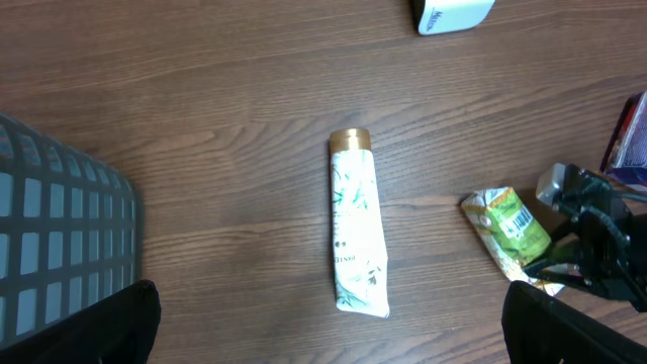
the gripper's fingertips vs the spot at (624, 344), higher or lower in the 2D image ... higher
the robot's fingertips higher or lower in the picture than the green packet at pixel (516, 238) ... lower
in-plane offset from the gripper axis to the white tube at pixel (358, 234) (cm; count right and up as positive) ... (4, -13)
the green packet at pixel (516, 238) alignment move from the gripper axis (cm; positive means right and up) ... (20, -13)
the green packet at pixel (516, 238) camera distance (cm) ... 35
